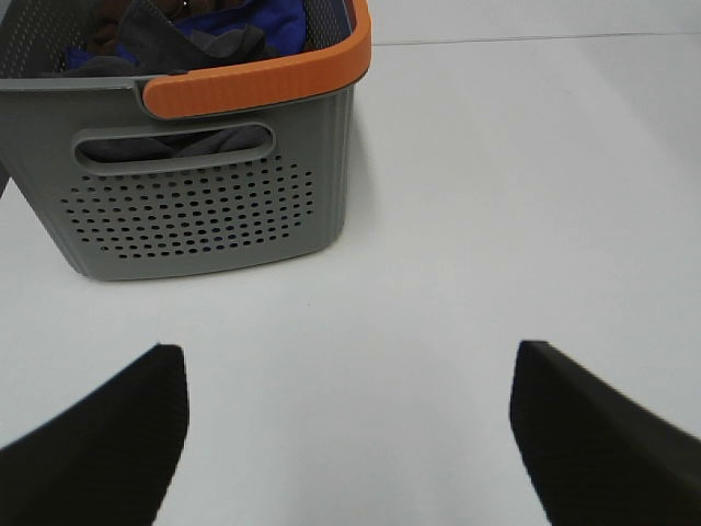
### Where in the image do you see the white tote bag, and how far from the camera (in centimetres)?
not in view

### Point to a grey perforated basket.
x=198, y=208

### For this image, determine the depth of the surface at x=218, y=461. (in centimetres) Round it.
35 centimeters

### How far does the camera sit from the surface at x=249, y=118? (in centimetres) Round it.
33 centimeters

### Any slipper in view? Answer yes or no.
no

